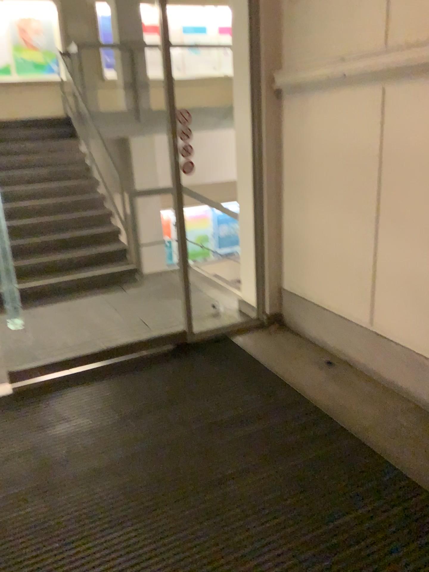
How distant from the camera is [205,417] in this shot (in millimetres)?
2660

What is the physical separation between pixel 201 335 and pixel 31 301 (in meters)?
1.95

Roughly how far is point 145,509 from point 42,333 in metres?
2.17

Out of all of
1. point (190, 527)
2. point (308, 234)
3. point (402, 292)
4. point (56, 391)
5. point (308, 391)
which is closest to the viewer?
point (190, 527)

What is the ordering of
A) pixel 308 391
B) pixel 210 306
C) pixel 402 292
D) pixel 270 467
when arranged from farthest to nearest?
pixel 210 306 > pixel 308 391 > pixel 402 292 > pixel 270 467

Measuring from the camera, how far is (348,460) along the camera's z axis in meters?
2.25

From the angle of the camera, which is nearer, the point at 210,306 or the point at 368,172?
the point at 368,172

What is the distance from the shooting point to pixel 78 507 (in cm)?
207

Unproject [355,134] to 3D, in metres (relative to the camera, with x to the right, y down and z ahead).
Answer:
(0.81, -0.83, 2.70)

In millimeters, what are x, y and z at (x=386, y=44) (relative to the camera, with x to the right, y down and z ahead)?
(857, -1164, 2352)

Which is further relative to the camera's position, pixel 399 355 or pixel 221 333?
pixel 221 333

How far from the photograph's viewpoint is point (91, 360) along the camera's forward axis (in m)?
3.45

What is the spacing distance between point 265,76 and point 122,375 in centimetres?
226

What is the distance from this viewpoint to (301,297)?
3525mm

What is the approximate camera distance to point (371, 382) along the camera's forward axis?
292 centimetres

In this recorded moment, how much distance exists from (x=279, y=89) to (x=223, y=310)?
1.82 meters

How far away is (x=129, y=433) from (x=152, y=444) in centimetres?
17

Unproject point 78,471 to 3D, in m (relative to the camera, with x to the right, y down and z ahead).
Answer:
(-0.66, 0.93, 2.31)

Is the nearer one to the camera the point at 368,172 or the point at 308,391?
the point at 368,172

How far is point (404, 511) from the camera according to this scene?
6.33ft

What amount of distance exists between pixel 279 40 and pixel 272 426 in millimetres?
2464

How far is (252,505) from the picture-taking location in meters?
2.01

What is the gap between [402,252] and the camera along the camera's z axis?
2555 millimetres
